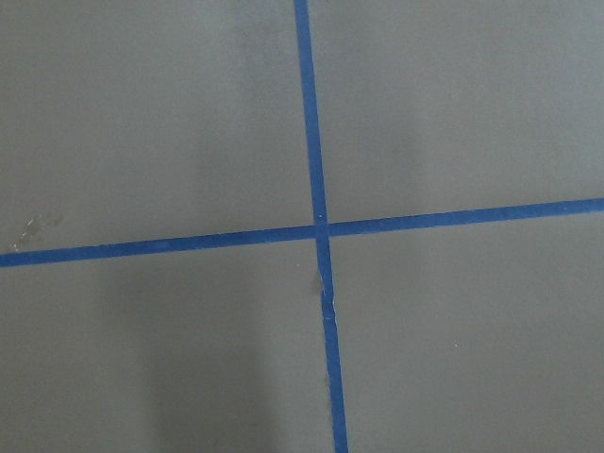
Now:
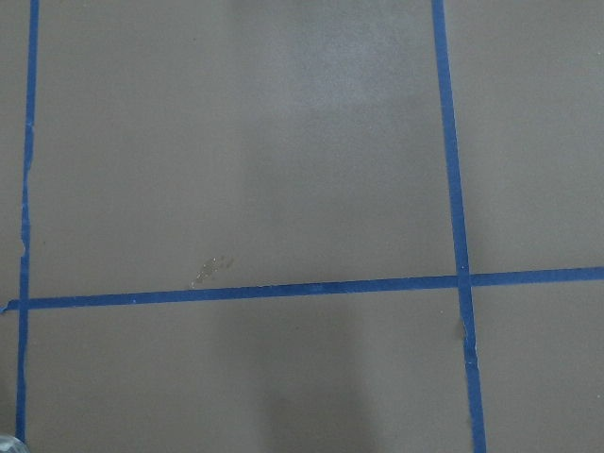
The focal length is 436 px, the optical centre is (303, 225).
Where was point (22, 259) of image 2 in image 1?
out of view
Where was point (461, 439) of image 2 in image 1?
[318, 398]
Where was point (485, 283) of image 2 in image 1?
[344, 233]
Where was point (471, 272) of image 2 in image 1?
[329, 221]
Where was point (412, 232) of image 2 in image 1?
[266, 179]
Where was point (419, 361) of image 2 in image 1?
[274, 320]
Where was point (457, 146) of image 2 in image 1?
[314, 81]
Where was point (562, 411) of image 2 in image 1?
[419, 362]
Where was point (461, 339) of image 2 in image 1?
[319, 293]
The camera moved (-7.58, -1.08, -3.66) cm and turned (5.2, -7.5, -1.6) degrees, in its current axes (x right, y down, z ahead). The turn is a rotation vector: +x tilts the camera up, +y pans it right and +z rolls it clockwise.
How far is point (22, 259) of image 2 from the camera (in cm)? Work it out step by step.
Same point in image 1: out of view, so can't triangulate
Estimated depth ≈ 41.9 cm
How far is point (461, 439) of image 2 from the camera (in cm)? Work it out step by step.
Same point in image 1: (318, 398)
Lens distortion: small
Without the rotation = (318, 398) rotated by (-5.2, 7.5, 1.6) degrees = (372, 449)
Shift in x = 372 − 461 = -89 px
Pixels from centre = 372 − 303 = 69 px
Depth = (focal length × move right − pixels from centre × move ahead) ÷ shift = (436 × (-7.58) − 69 × (-3.66)) ÷ (-89) = (-3304.88 − (-252.54)) ÷ (-89) = -3052.34 ÷ (-89) = 34.3 cm
